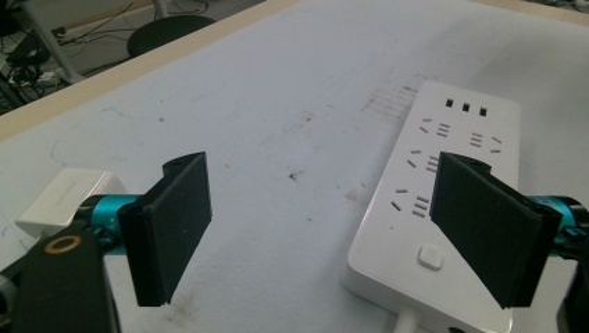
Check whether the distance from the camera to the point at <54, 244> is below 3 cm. Nope
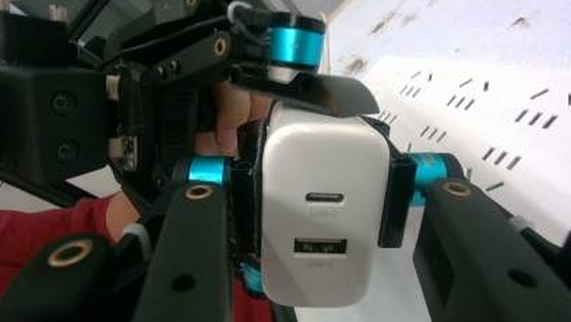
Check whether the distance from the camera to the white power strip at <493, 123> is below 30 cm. Yep
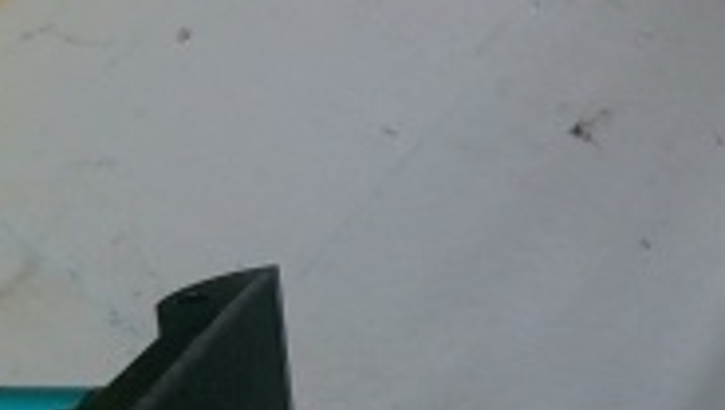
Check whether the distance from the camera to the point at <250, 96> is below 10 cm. Nope
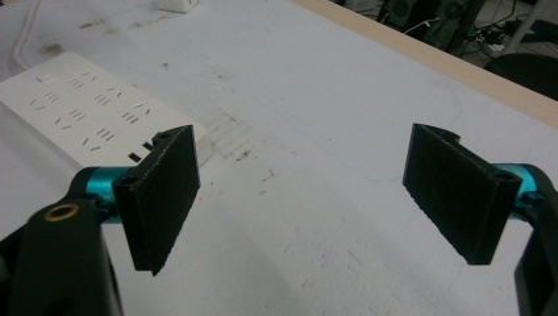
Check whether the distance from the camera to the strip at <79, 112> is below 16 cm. Nope
